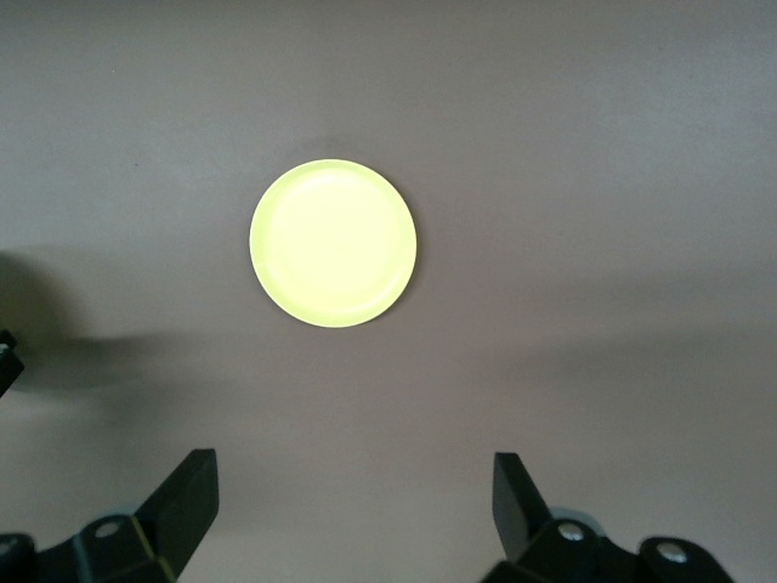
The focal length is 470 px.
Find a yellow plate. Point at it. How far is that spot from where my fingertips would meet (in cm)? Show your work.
Where the fingertips would meet: pixel (360, 464), depth ~ 16.4 cm
Yellow plate: pixel (333, 231), depth ~ 53.1 cm
Forward = object depth - fingertip depth = 53.1 - 16.4 = 36.7 cm
Right of the fingertips ~ -5.5 cm
Down from the fingertips ~ -13.0 cm
Total distance = sqrt(forward**2 + right**2 + down**2) = sqrt(36.7**2 + (-5.5)**2 + (-13.0)**2) = 39.3 cm
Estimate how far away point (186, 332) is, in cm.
57.0
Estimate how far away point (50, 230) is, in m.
0.557
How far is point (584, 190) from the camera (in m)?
0.511
